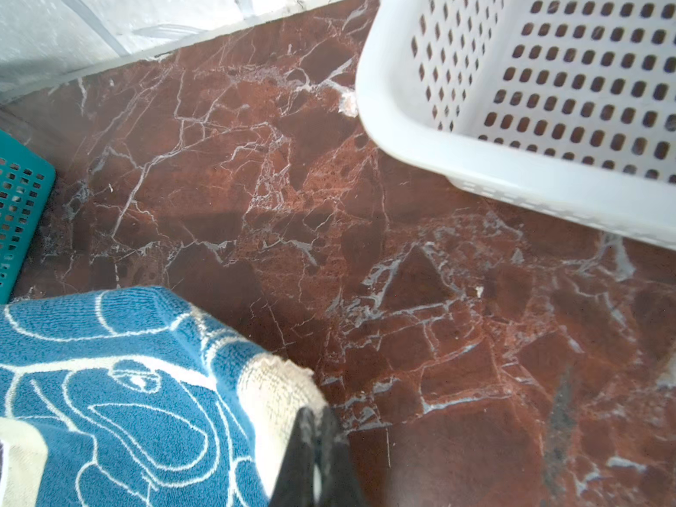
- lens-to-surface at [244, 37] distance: 11.6 in
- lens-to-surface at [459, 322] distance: 7.5 in
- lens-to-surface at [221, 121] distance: 11.1 in
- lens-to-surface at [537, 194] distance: 3.9 in
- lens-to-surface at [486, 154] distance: 4.1 in
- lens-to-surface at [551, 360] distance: 6.8 in
